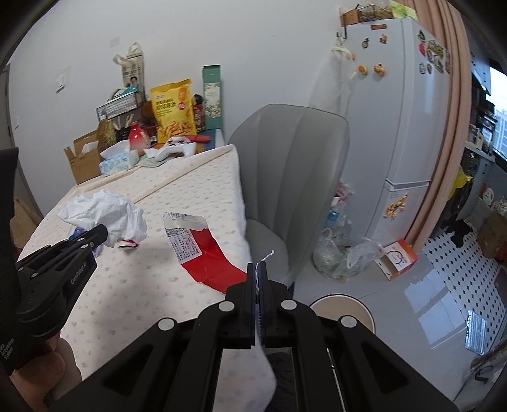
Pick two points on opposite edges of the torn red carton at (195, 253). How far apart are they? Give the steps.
Real span: about 3.1 cm
Edges: (181, 264), (215, 239)
Span in pixels = sqrt((215 - 181)^2 + (264 - 239)^2) = 42 px
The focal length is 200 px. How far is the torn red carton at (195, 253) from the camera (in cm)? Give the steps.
Depth = focal length * real span / span in pixels = 200 * 3.1 / 42 = 14.8 cm
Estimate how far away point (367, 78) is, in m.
0.672
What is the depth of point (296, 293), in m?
0.986
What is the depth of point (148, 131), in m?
0.833
